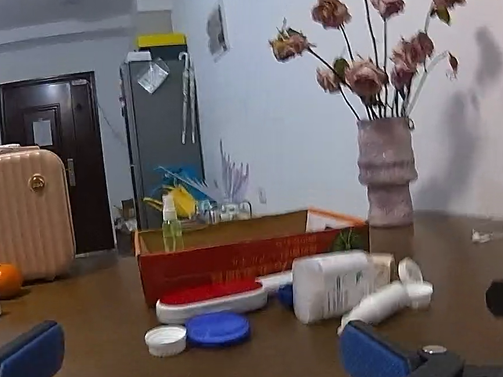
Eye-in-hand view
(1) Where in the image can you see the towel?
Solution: can't see any towel
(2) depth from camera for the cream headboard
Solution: can't see any cream headboard
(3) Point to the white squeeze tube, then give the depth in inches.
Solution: x=380, y=303, 16.0in
